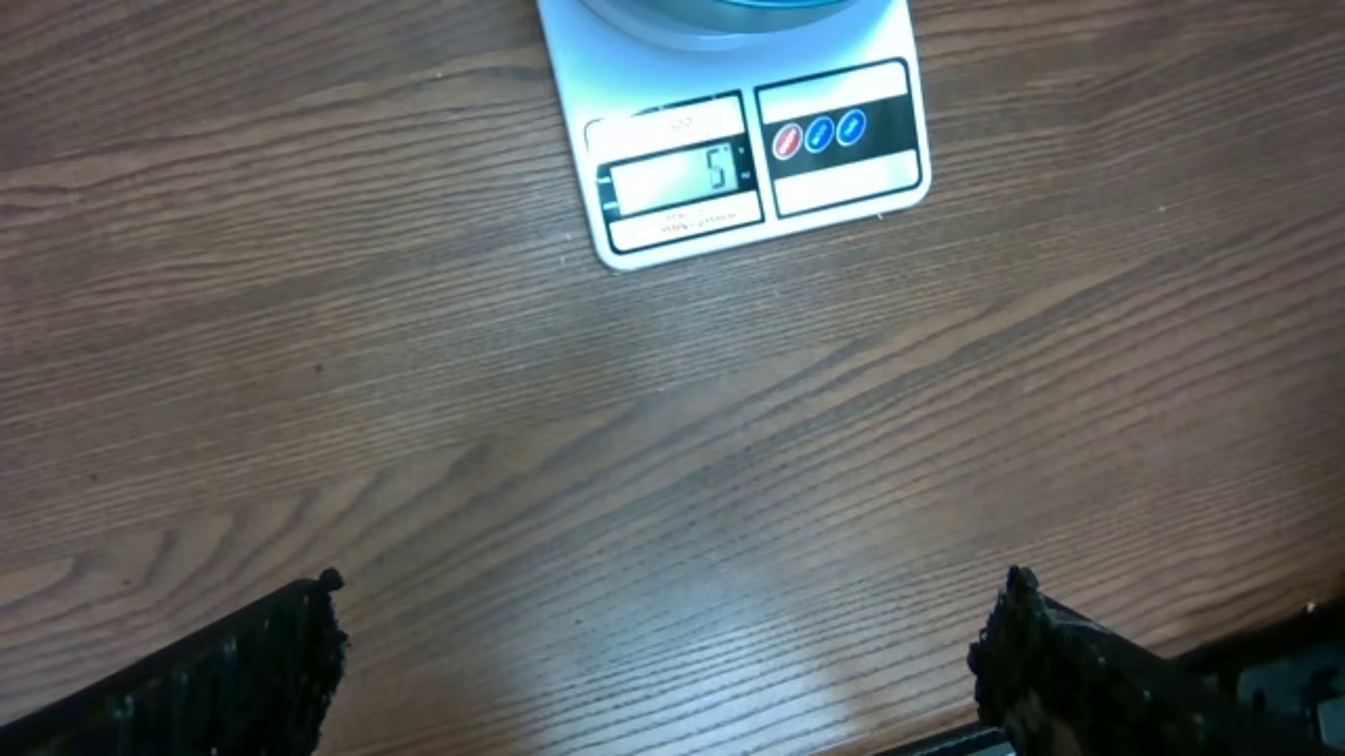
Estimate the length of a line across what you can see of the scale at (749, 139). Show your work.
Physical span ≈ 15.2 cm
Edge pixels: (570, 138), (917, 61)
Span in pixels = √((917 - 570)² + (138 - 61)²) = 355 px
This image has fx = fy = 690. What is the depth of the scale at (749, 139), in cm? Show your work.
Distance from the camera = focal length · physical span / span in pixels = 690 · 15.2 / 355 = 29.5 cm
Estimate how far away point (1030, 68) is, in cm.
31.8
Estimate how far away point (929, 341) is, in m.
0.33
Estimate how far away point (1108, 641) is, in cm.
7.6
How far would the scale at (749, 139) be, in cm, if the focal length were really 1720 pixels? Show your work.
Distance from the camera = focal length · physical span / span in pixels = 1720 · 15.2 / 355 = 73.6 cm
